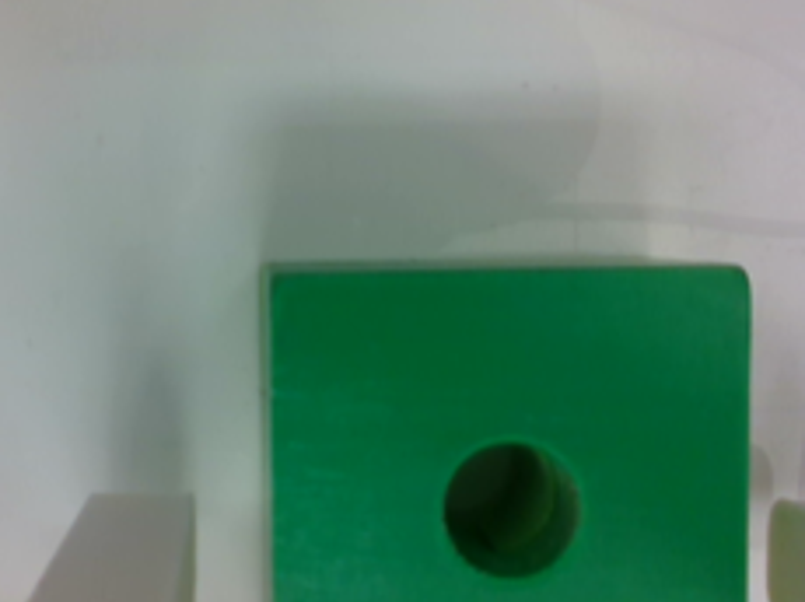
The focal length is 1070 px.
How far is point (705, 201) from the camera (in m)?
0.163
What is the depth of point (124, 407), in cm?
16.2
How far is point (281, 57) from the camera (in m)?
0.161
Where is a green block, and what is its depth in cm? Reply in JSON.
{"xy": [596, 456], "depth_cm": 13.4}
